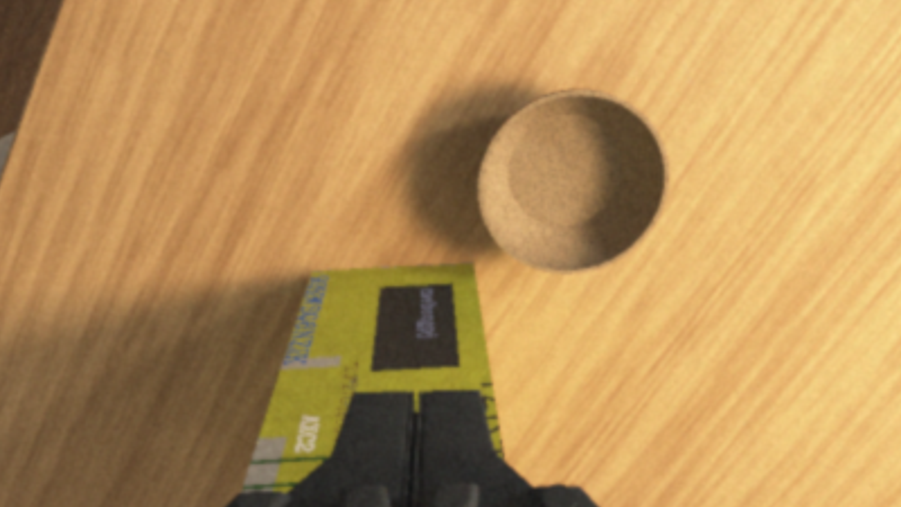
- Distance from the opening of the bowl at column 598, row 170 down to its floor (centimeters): 2.4
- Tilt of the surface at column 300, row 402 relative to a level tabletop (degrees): 90
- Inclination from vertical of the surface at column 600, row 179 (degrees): 90
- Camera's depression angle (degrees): 66
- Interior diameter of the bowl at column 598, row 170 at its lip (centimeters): 8.2
